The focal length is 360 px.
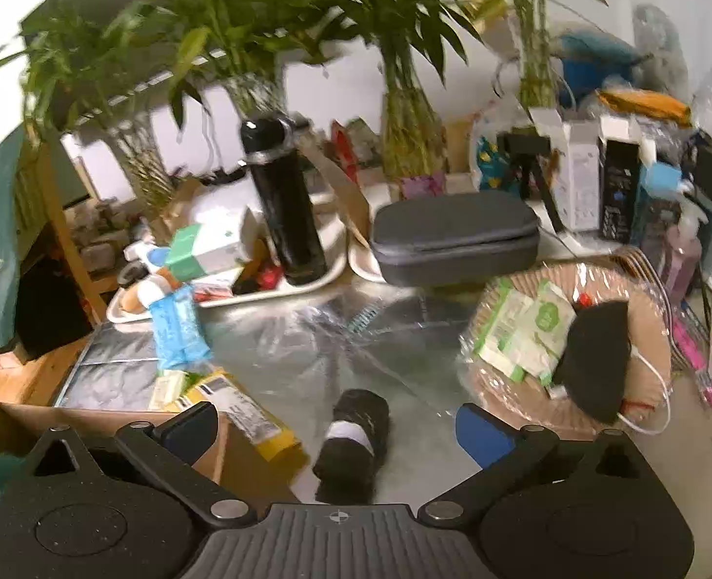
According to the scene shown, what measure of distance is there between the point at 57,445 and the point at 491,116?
65.7 centimetres

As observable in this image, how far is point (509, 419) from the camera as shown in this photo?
300mm

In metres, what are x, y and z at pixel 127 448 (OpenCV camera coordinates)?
(-0.053, 0.036, 0.067)

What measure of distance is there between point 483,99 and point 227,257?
841mm

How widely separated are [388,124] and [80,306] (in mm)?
763

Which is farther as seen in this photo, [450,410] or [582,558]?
[450,410]

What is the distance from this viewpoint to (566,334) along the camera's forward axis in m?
0.316

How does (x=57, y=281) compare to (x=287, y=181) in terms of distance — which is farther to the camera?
(x=57, y=281)

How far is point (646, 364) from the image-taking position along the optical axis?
27.0cm

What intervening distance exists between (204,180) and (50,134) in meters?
0.451

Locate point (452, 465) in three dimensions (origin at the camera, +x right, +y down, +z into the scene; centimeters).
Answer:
(8.5, 14.9, 28.1)

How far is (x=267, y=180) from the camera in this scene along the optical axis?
0.414 meters

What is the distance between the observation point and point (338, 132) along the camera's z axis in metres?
0.817

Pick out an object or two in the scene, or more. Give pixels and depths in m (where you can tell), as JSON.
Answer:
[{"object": "yellow packet", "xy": [246, 408], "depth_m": 0.314}, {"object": "white band", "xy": [349, 430]}, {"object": "black mask", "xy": [592, 359], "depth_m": 0.271}, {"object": "plastic-wrapped basket", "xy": [563, 403], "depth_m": 0.284}, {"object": "cardboard box", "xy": [100, 418], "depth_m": 0.170}]

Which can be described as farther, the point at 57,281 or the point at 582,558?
the point at 57,281

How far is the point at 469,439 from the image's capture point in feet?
0.369

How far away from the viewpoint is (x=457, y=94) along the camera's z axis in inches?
35.61

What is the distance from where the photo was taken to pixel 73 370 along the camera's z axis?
461 millimetres
